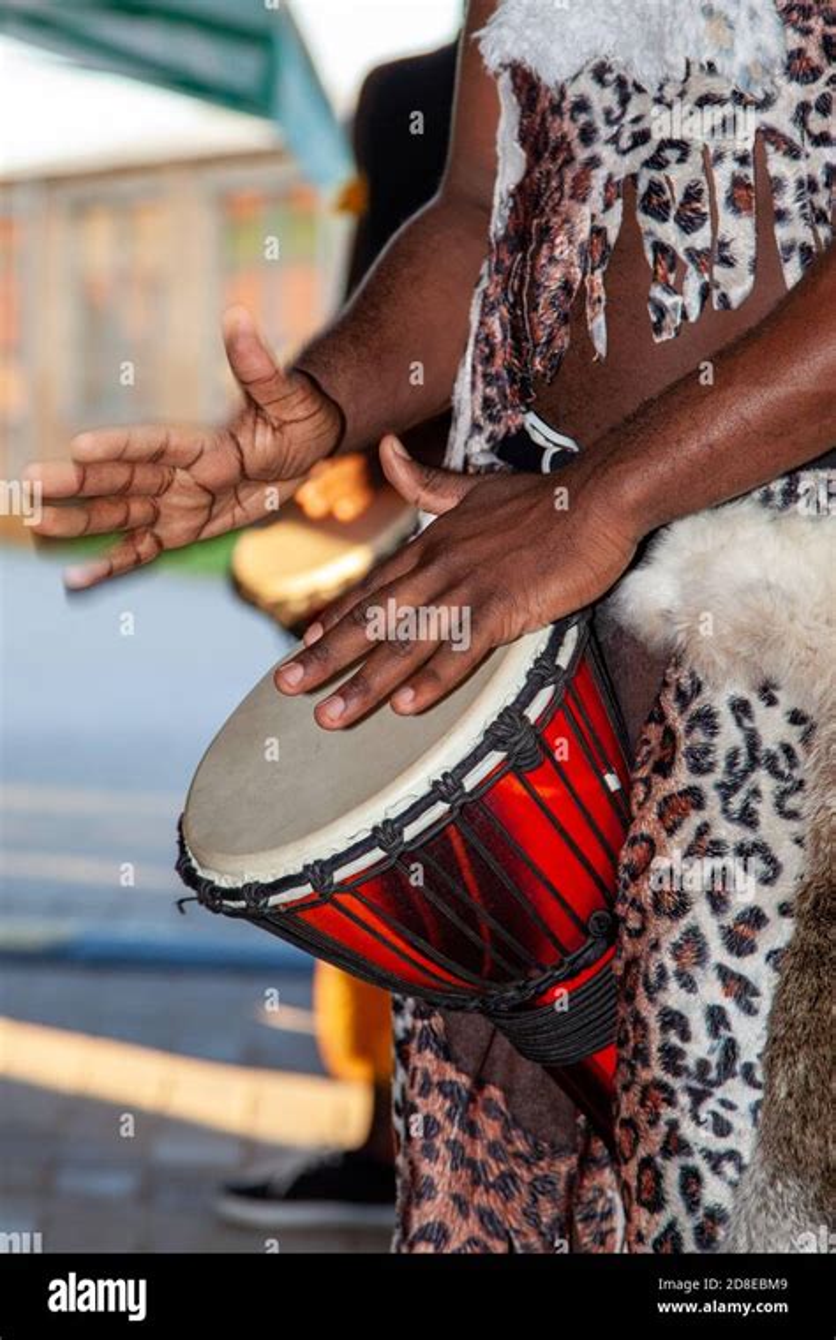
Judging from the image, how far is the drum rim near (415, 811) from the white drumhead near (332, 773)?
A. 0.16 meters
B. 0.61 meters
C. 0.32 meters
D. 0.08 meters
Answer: D. 0.08 meters
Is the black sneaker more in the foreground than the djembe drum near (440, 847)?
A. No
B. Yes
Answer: A. No
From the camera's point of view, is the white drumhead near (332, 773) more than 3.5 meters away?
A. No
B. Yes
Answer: A. No
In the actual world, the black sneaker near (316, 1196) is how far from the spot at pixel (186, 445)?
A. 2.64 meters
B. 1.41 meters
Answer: B. 1.41 meters
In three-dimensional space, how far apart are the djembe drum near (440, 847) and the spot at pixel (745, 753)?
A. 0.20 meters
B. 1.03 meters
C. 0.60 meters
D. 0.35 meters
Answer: A. 0.20 meters
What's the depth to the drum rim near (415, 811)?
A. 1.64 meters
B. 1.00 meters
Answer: A. 1.64 meters
